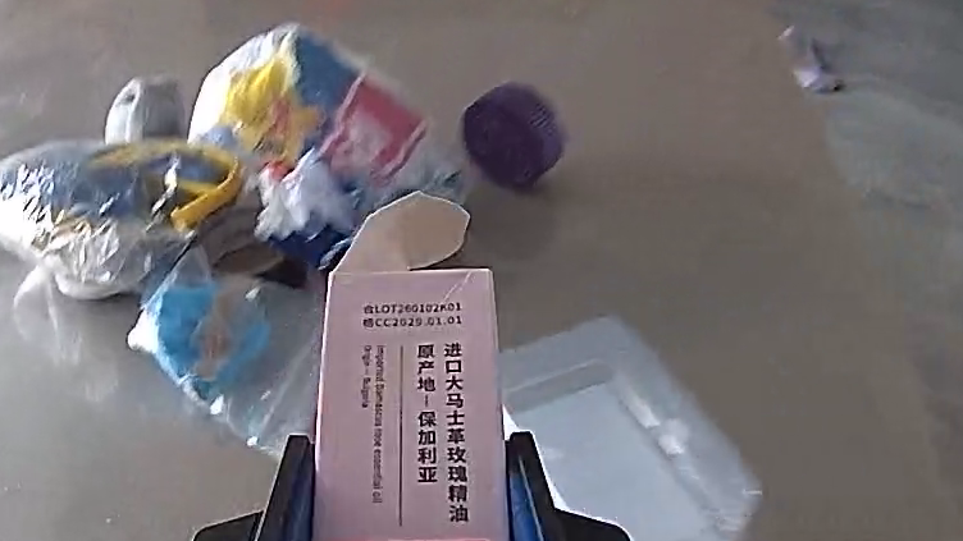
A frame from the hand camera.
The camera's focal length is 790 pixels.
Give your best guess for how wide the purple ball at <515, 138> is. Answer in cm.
4.5

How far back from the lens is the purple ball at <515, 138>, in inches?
13.7

